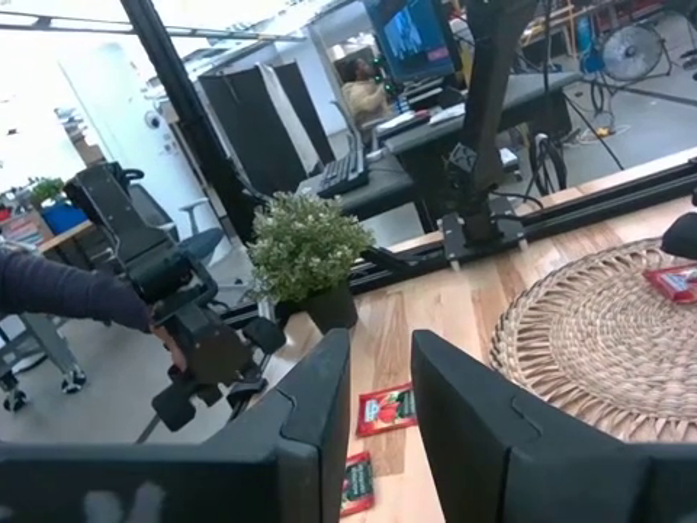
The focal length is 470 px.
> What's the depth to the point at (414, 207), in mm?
Looks like 1127mm.
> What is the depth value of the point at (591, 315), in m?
About 0.515m from the camera.
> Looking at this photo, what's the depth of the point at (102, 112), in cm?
Looks like 350.9cm.
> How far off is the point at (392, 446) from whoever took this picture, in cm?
I'd estimate 46.3cm.
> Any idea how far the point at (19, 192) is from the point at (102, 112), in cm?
I get 86.3cm.
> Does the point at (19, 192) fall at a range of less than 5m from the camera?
Yes
